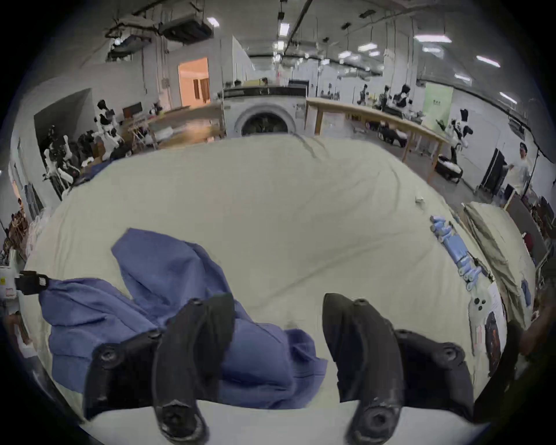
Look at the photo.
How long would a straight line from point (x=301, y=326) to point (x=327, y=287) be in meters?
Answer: 0.065 metres.
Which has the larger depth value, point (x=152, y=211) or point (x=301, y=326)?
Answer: Point (x=152, y=211).
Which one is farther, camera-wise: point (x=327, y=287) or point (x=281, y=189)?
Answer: Point (x=281, y=189).
